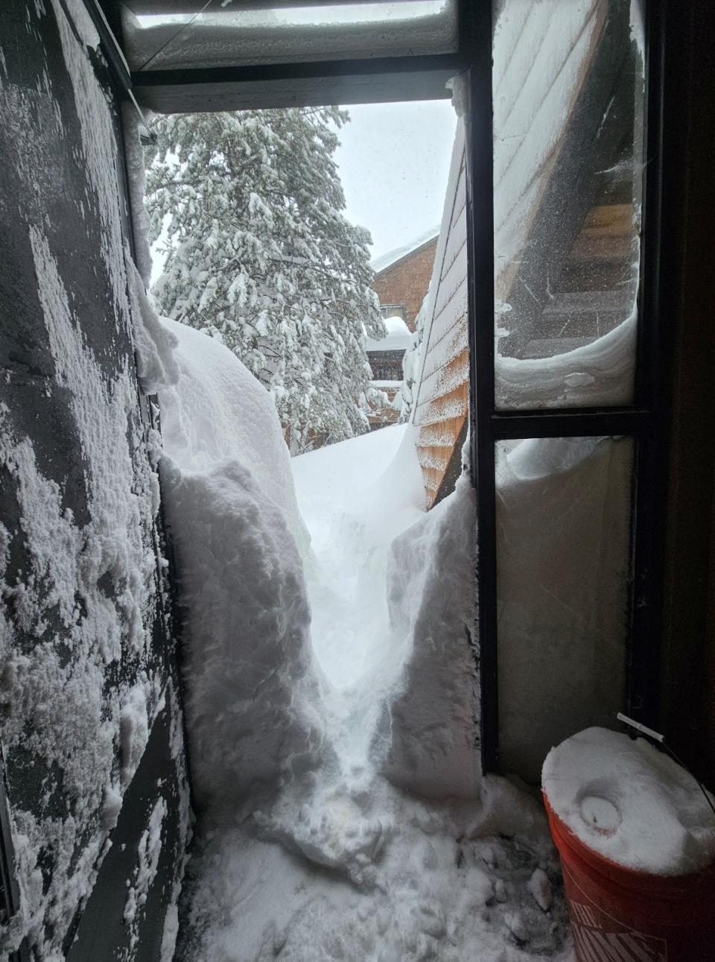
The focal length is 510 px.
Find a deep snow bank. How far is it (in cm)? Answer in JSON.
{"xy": [237, 579], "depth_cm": 149.1}
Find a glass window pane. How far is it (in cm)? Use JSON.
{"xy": [559, 591], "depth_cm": 153.8}
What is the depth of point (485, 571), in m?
1.517
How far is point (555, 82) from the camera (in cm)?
140.5
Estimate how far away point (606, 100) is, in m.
1.391
